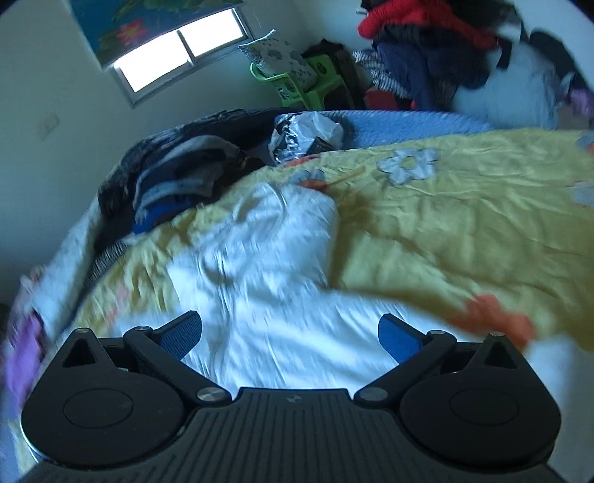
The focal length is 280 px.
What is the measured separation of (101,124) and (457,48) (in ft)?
6.947

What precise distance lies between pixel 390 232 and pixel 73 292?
866 mm

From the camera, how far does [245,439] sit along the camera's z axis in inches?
1.69

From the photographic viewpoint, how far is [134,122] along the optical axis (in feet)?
5.102

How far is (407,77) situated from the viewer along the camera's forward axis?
0.987 meters

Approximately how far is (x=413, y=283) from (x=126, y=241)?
779 millimetres

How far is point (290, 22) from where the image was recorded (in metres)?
1.897

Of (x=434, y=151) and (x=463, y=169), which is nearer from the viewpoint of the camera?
(x=463, y=169)

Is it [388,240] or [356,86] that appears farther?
[356,86]

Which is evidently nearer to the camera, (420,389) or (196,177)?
(420,389)

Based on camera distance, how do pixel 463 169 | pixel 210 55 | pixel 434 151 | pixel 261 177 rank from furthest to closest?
1. pixel 210 55
2. pixel 261 177
3. pixel 434 151
4. pixel 463 169

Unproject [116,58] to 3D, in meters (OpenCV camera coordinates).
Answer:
(-1.228, -1.329, 1.272)

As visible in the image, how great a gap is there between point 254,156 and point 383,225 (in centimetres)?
49.6

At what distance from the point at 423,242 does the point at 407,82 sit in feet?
3.596

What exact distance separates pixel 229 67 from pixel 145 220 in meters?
1.804

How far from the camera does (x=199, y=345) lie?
285 mm

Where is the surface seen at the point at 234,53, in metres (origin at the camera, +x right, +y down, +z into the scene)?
(-0.472, -1.567, 1.765)

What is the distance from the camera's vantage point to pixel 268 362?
0.247 meters

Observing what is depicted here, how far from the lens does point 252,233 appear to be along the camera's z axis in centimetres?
34.9

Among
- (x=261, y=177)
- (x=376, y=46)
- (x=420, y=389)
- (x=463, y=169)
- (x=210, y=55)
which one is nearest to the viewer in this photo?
(x=420, y=389)

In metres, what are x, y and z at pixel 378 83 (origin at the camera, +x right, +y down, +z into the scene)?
(0.436, -0.850, 1.184)

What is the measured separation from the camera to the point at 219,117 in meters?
0.817

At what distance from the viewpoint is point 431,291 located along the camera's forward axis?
9.43 inches
